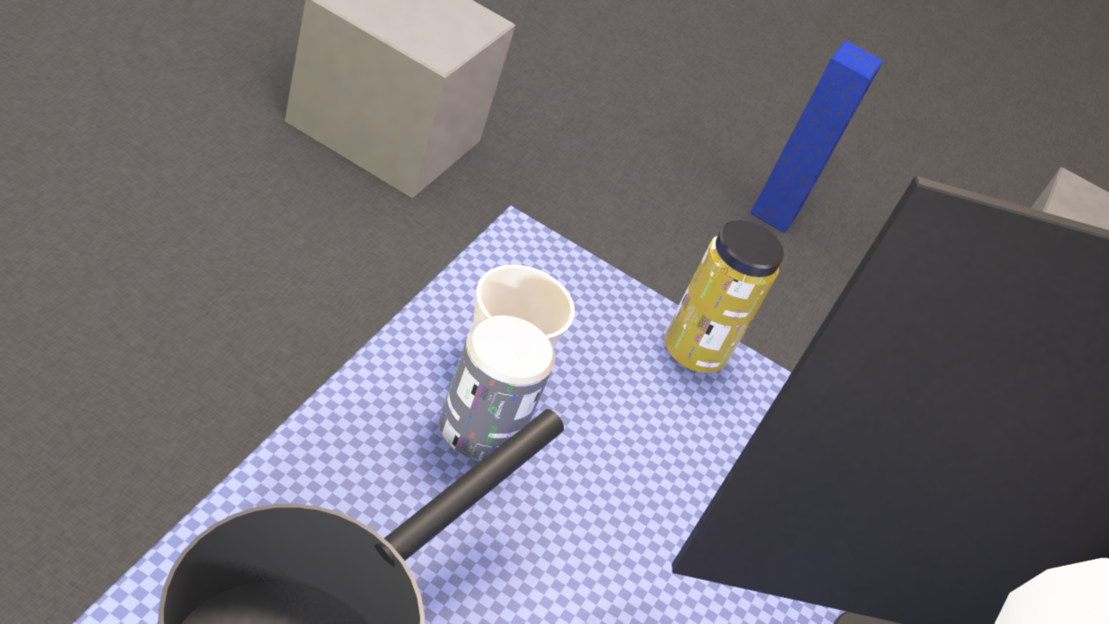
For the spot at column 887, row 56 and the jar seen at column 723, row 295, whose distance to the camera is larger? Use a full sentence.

Between the spot at column 887, row 56 and the jar seen at column 723, row 295, the more distant from the lens is the spot at column 887, row 56.

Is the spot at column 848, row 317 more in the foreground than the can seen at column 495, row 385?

Yes.

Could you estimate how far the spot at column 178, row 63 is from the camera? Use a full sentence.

Along the camera's viewing axis, the spot at column 178, row 63 is 247 cm out.

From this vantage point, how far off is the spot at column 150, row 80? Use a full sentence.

Looking through the camera, the spot at column 150, row 80 is about 242 cm away.

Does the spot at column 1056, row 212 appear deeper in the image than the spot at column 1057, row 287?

Yes.

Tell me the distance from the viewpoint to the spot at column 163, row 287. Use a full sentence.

The depth of the spot at column 163, row 287 is 207 cm.

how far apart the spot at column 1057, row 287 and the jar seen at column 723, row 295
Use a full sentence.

The estimated distance from the jar seen at column 723, row 295 to the spot at column 1057, row 287 is 48 cm.

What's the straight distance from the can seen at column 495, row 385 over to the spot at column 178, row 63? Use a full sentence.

The distance from the can seen at column 495, row 385 to the spot at column 178, row 63 is 172 cm.

